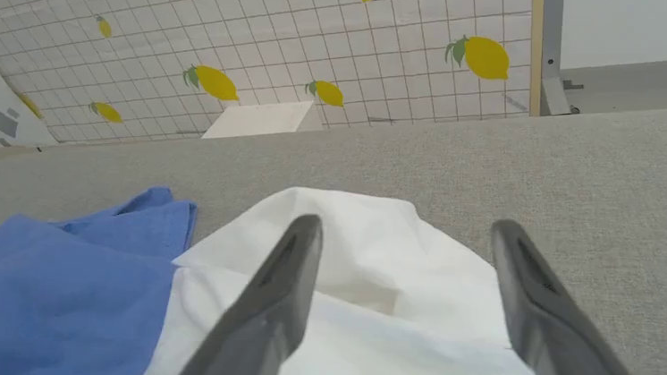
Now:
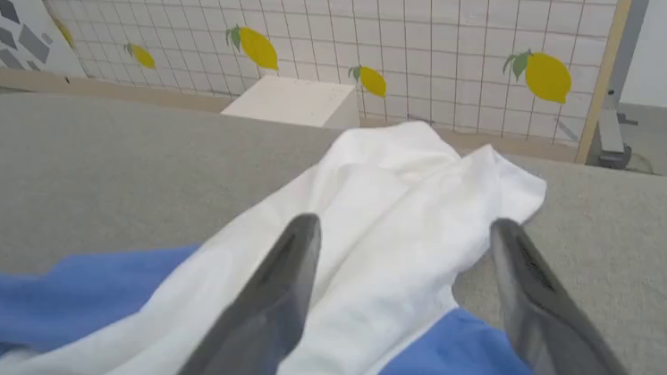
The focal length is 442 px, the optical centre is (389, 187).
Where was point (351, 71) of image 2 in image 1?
[307, 87]
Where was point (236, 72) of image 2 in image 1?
[199, 109]
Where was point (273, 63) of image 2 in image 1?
[232, 95]
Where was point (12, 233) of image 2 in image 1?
hidden
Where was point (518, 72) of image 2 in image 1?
[459, 59]
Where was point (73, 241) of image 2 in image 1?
hidden
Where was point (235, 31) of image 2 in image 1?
[191, 71]
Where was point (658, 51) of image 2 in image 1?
[585, 16]
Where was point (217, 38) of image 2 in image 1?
[176, 81]
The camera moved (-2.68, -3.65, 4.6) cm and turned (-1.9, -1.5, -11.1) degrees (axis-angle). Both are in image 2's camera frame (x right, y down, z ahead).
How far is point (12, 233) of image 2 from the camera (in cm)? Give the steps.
In image 1: hidden, so can't triangulate
Depth by eye ≈ 29.3 cm
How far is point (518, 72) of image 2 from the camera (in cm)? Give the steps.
In image 1: (459, 59)
Lens distortion: small
With the camera's turn undone = (459, 59) rotated by (1.9, 1.5, 11.1) degrees = (497, 60)
Shift in x = 497 - 518 = -21 px
Pixels from centre = 497 - 389 = 108 px
Depth = (focal length · move right - pixels from centre · move ahead) / shift = (442 · (-2.68) - 108 · 4.6) / (-21) = (-1184.56 - 496.8) / (-21) = -1681.36 / (-21) = 80.1 cm
